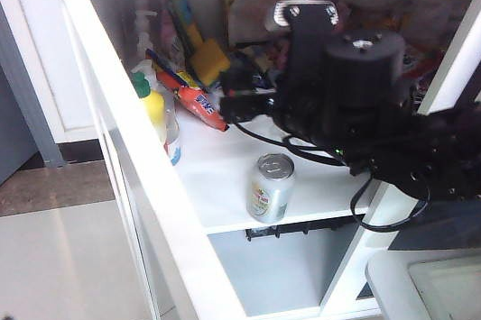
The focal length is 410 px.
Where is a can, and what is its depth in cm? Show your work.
Location: (272, 173)
Opposite edges: (250, 185), (290, 190)
Size in pixels = sqrt((290 - 250)^2 + (190 - 185)^2) = 40 px
Physical size ≈ 6.2 cm
Depth = focal length * physical size / size in pixels = 410 * 6.2 / 40 = 63.5 cm
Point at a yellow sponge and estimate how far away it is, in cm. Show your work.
Location: (208, 61)
Opposite edges: (196, 73), (221, 50)
Size in pixels = sqrt((221 - 196)^2 + (73 - 50)^2) = 34 px
Physical size ≈ 7.4 cm
Depth = focal length * physical size / size in pixels = 410 * 7.4 / 34 = 89.2 cm
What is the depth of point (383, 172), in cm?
33.7
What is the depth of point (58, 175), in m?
1.491
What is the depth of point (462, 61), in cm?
46.9
